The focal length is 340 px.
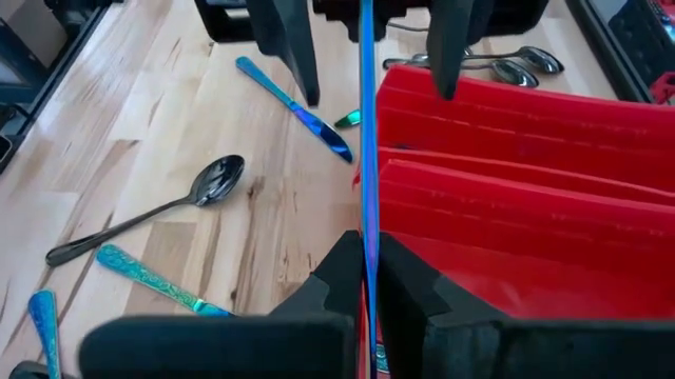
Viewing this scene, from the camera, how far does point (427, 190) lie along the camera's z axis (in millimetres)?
274

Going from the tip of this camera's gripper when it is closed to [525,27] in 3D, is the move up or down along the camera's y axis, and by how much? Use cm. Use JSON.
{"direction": "up", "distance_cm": 11.0}

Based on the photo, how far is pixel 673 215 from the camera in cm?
24.2

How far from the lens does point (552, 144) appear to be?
0.331 metres

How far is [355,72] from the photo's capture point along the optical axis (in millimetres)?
458

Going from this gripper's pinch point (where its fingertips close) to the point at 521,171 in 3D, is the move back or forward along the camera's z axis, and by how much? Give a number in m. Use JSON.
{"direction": "forward", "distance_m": 0.165}

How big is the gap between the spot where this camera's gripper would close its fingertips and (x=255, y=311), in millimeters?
227

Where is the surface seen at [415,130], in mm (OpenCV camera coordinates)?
(83, -60, 356)

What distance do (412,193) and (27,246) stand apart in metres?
0.368

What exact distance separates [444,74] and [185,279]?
28.5cm

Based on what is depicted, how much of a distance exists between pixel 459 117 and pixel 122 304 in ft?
1.166

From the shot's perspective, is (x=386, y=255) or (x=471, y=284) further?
(x=471, y=284)

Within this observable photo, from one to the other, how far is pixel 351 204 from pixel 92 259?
10.06 inches

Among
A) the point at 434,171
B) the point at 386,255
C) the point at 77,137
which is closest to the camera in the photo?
the point at 386,255

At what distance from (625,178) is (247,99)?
427mm

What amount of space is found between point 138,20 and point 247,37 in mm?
430

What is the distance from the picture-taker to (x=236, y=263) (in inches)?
12.71

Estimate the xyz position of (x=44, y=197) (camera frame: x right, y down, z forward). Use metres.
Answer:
(-0.305, 0.011, 0.357)

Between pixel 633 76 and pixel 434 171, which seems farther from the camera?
pixel 633 76

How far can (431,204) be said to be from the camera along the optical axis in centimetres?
28.9

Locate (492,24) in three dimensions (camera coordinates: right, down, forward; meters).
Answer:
(0.088, -0.091, 0.191)

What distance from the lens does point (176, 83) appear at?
0.446 metres

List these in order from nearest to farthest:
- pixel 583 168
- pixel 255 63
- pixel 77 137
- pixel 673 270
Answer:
pixel 673 270 < pixel 583 168 < pixel 77 137 < pixel 255 63

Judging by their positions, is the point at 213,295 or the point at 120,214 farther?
the point at 120,214

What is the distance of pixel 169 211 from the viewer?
0.351 metres

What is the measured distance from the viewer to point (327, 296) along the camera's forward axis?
6.5cm

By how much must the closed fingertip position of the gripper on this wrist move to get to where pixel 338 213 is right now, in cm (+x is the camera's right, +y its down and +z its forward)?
(-0.8, 0.8, 24.2)
